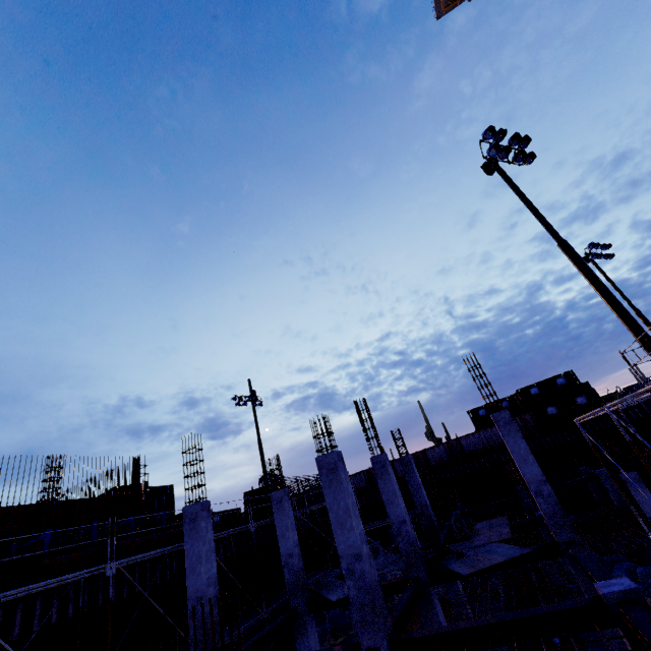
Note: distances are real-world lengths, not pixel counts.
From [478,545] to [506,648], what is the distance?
4.95 m

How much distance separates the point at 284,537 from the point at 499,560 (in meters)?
8.22

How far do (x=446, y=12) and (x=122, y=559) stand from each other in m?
60.0

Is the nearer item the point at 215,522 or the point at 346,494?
the point at 346,494

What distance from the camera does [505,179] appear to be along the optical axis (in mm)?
14617

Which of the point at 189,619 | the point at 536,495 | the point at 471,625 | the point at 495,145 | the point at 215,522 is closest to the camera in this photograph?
the point at 471,625

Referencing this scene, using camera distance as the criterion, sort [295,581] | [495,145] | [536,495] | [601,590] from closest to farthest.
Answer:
1. [601,590]
2. [536,495]
3. [295,581]
4. [495,145]

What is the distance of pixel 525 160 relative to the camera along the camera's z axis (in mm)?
14773

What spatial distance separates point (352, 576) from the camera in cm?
782

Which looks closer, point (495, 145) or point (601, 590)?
point (601, 590)

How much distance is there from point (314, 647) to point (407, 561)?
16.1ft

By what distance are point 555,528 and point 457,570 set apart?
3.39m

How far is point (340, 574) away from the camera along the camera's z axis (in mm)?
16078

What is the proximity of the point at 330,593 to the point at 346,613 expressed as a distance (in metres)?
7.38

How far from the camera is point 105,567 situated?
11406 millimetres

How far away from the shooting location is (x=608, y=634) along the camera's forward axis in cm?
908

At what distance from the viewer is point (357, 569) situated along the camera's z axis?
7.83 metres

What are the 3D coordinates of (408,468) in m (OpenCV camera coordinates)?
(4.39, 7.56, 17.22)

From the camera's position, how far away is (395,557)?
1555cm

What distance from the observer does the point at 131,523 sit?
16.1 meters

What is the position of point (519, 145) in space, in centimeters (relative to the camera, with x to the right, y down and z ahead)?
(894, -828, 1502)

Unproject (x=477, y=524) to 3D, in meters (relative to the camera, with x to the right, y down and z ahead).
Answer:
(8.02, 10.48, 17.16)
